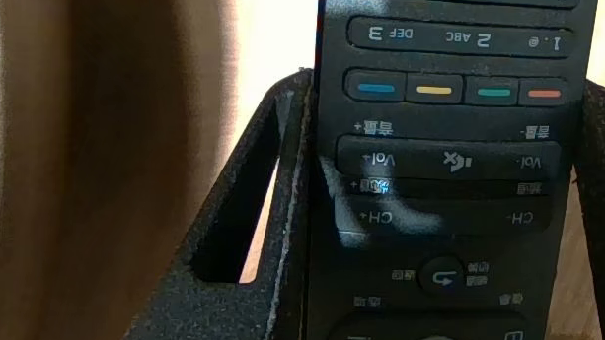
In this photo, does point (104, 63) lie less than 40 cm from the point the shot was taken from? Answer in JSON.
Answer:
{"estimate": true}
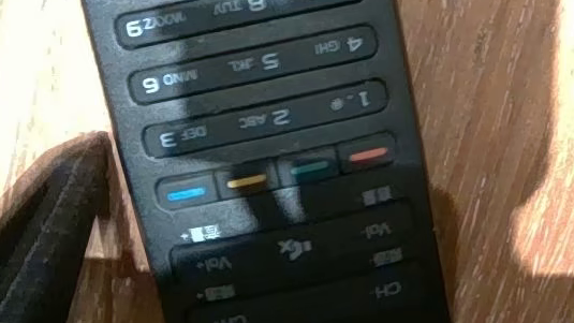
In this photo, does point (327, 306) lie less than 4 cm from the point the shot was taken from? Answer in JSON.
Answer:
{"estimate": false}
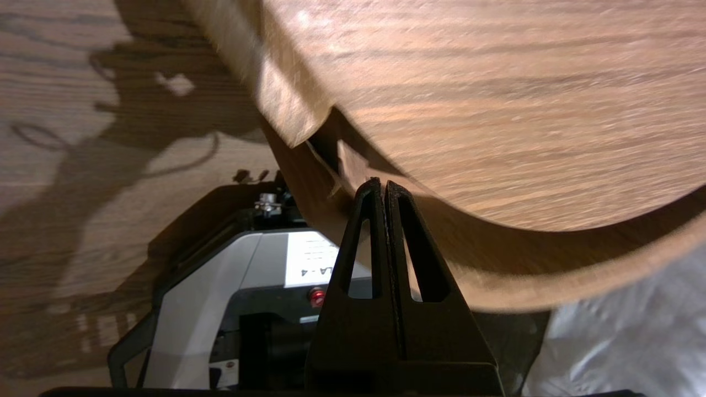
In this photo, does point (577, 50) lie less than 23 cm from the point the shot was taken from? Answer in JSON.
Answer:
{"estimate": true}
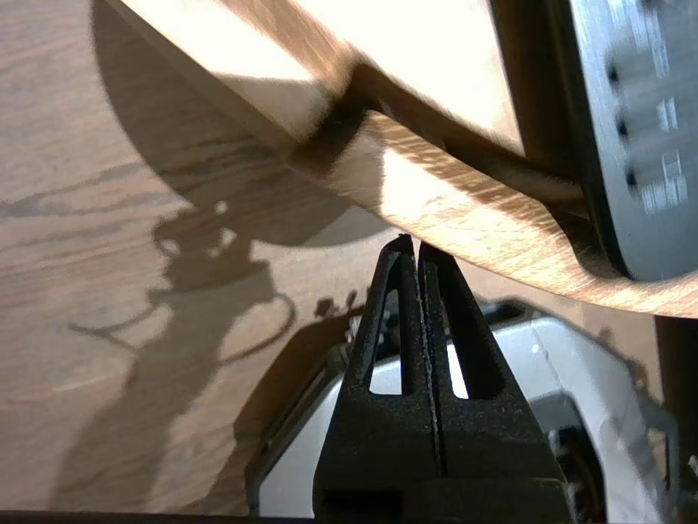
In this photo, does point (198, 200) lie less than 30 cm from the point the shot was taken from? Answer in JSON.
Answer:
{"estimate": false}
